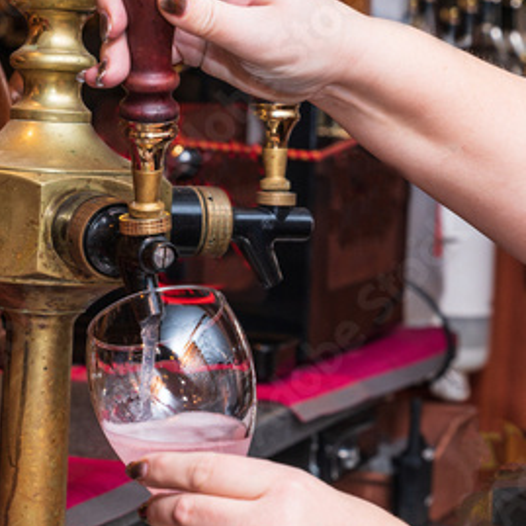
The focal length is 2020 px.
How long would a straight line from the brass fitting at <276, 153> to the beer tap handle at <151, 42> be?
They're about 200 millimeters apart.
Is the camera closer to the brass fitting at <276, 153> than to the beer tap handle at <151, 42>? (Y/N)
N
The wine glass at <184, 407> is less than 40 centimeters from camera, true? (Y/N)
N
